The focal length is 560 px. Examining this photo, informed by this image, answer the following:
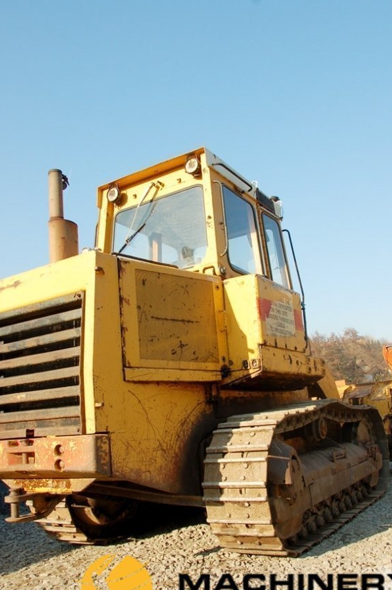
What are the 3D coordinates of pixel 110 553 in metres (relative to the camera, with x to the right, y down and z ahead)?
(-0.72, 2.17, 4.64)

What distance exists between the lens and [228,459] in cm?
394

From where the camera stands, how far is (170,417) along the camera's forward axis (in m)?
4.32

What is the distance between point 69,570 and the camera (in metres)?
4.25

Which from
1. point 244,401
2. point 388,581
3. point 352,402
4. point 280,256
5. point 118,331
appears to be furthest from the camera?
point 352,402

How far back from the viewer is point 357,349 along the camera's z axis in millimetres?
49846

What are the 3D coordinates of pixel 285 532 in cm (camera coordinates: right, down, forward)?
(65, 172, 400)

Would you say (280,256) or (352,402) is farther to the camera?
(352,402)

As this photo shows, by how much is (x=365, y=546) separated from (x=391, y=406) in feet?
15.0

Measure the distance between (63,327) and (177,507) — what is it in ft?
10.1

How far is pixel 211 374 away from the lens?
464 cm

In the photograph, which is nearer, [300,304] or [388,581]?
[388,581]

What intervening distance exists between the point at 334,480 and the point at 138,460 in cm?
206

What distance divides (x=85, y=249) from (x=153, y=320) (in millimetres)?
1160

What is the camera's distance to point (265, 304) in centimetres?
488

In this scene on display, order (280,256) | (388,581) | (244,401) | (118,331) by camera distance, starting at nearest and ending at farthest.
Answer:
(388,581), (118,331), (244,401), (280,256)

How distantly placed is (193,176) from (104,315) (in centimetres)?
201

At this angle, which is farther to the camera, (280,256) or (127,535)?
(280,256)

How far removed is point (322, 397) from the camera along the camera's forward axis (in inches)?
270

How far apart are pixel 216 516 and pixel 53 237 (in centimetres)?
283

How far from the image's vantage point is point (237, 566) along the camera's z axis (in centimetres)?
381

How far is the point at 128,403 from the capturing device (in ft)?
13.0

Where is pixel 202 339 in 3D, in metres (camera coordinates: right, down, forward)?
(0.06, 0.37, 4.65)
